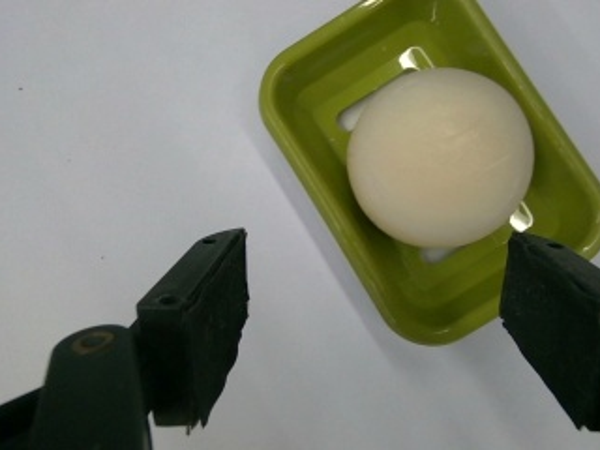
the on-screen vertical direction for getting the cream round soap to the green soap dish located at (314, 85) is up
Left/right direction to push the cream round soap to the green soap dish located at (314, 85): left.
